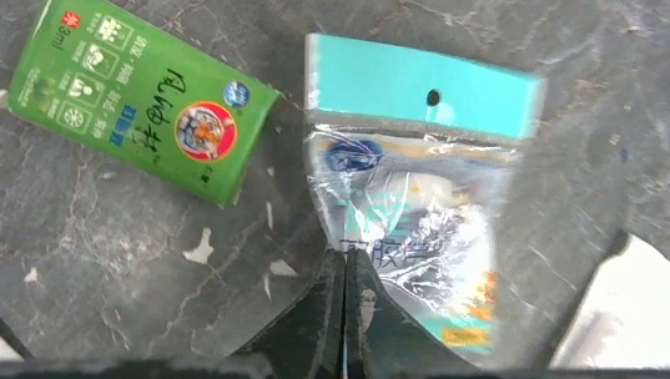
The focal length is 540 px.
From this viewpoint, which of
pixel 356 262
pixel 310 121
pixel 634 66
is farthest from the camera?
pixel 634 66

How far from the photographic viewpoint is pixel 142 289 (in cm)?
15.9

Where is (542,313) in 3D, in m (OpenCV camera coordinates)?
(0.074, 0.044, 0.189)

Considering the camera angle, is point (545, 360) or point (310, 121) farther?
point (545, 360)

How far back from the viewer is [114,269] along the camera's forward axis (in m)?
0.156

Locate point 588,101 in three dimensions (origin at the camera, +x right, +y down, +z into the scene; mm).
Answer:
(86, -30, 180)

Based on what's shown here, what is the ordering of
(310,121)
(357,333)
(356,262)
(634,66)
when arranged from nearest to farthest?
1. (357,333)
2. (356,262)
3. (310,121)
4. (634,66)

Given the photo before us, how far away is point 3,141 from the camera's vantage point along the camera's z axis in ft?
0.477

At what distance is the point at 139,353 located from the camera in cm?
16.2

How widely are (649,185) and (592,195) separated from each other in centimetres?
2.4

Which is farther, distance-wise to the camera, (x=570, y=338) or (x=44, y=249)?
(x=570, y=338)

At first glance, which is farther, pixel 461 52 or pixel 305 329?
pixel 461 52

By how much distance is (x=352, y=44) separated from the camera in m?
0.148

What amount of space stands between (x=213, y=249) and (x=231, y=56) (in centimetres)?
5.7

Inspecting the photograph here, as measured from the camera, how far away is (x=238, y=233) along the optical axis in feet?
0.532

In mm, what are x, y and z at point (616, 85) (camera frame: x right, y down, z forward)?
(97, -36, 181)

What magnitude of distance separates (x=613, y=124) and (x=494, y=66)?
5.0 cm

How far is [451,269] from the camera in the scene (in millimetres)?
159

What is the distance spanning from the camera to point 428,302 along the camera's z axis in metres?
0.158

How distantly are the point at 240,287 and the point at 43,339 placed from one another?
0.187 ft

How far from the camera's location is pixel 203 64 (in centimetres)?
13.4

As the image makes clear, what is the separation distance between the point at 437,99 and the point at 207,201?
0.071m

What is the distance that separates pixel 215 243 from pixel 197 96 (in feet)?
0.155
